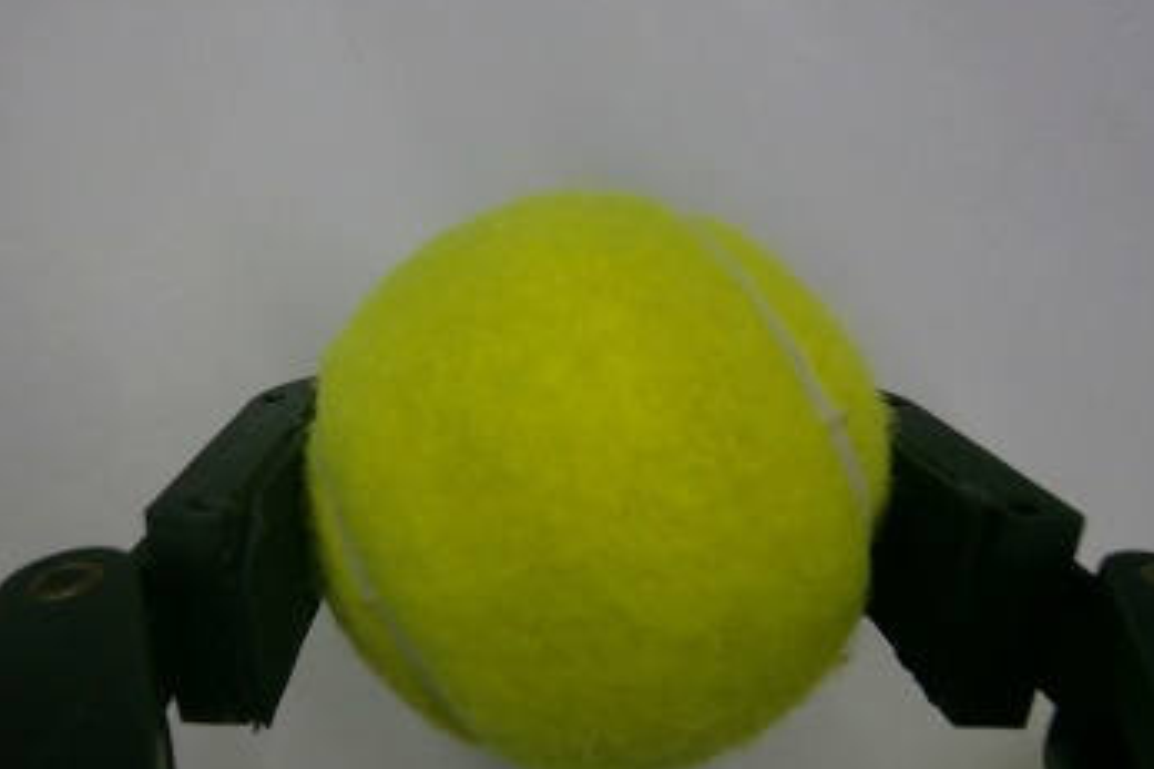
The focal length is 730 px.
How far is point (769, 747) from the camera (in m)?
0.146
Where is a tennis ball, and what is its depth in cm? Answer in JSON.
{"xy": [596, 471], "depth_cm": 6.3}
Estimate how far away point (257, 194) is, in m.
0.165
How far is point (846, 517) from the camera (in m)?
0.069
